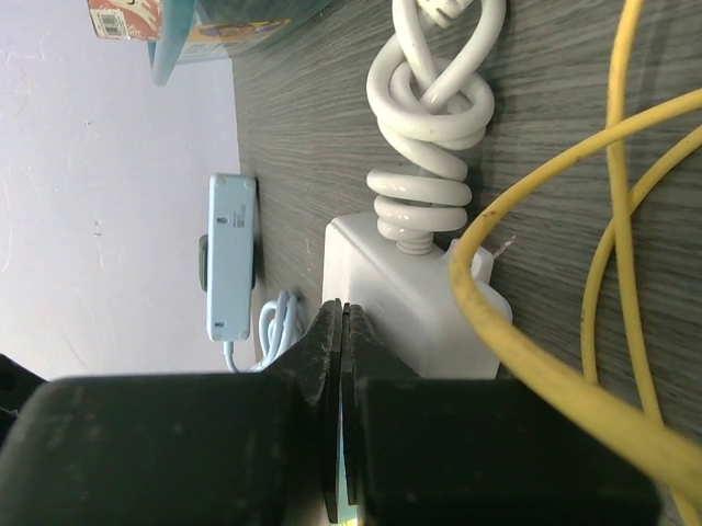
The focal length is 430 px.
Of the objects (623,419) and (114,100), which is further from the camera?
(114,100)

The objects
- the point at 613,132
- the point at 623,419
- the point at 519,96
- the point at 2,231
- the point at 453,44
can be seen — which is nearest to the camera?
the point at 623,419

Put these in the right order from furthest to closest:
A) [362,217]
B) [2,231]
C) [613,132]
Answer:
[2,231] > [362,217] > [613,132]

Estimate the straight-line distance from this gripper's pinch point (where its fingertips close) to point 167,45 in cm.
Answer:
12.9

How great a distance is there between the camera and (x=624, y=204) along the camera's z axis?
9.1 centimetres

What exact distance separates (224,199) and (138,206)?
18.7 centimetres

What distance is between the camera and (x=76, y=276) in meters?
0.528

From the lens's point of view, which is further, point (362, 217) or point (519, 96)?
point (362, 217)

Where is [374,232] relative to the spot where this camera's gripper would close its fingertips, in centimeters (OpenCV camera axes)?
(1.0, -2.8, 0.1)

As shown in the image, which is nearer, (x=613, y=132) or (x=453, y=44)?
(x=613, y=132)

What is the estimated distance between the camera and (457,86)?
11.3 centimetres

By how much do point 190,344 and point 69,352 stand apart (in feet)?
0.484

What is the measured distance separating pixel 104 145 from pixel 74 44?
107mm

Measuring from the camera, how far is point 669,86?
0.082 metres

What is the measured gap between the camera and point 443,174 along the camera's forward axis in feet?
0.391

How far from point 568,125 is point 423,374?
0.234ft

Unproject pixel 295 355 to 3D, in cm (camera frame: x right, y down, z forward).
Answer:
(-1.2, 2.0, 9.4)

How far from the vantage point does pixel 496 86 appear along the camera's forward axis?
4.83 inches

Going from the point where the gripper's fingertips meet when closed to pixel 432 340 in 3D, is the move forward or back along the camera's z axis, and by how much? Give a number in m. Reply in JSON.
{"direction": "back", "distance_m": 0.041}

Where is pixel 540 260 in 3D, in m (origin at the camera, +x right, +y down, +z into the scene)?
(0.051, -0.001, 0.116)

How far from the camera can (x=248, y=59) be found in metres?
0.399

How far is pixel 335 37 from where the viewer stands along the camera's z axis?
0.716 ft

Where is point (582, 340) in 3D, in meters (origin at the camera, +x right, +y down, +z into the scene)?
(0.057, 0.019, 0.105)

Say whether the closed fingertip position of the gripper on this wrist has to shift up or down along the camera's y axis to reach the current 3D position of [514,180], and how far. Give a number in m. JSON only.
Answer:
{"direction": "up", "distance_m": 0.041}

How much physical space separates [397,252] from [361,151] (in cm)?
8.9

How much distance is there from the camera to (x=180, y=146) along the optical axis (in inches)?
20.93
